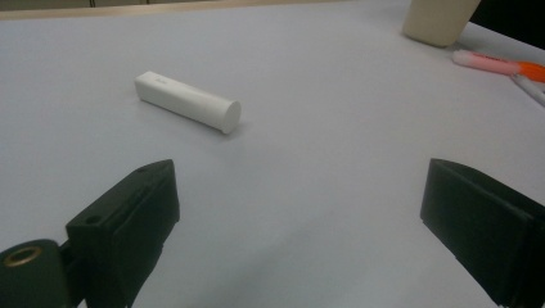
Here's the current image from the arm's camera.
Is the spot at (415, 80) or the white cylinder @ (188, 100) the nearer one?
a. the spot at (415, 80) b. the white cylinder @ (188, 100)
b
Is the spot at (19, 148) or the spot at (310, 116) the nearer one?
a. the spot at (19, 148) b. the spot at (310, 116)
a
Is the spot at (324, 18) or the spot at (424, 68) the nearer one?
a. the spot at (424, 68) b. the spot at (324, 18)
a
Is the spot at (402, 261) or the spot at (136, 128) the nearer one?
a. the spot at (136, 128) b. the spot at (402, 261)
b
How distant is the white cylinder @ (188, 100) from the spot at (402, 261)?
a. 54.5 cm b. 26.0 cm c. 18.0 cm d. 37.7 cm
c
